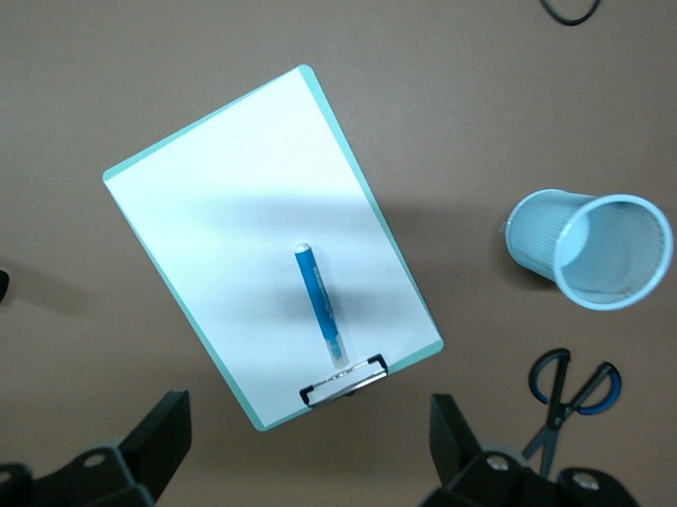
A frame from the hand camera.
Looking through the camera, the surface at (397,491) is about 463 mm away.
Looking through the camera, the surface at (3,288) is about 404 mm away.
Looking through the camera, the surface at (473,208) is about 395 mm away.
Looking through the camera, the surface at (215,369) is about 428 mm away.
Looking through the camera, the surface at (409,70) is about 369 mm away.
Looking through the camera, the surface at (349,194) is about 390 mm away.
